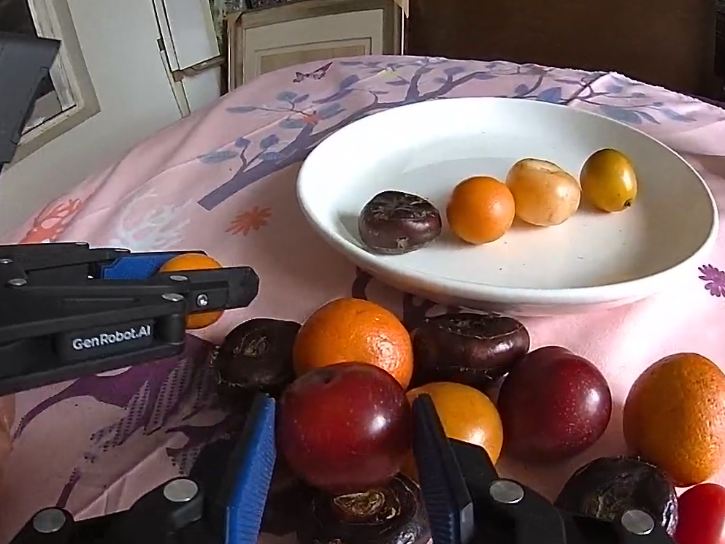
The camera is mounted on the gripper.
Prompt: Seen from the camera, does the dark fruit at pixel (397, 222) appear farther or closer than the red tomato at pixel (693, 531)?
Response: farther

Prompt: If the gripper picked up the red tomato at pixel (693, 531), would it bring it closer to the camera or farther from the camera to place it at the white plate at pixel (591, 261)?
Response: farther

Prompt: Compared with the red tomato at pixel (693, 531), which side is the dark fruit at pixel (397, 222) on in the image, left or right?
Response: left

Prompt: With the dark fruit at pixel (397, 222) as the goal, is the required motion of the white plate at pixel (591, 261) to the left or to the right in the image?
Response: left

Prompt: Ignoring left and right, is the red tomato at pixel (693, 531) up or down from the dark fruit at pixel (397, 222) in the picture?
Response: down

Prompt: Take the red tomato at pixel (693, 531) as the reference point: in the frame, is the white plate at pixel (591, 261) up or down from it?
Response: up

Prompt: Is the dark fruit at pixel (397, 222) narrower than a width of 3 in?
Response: yep

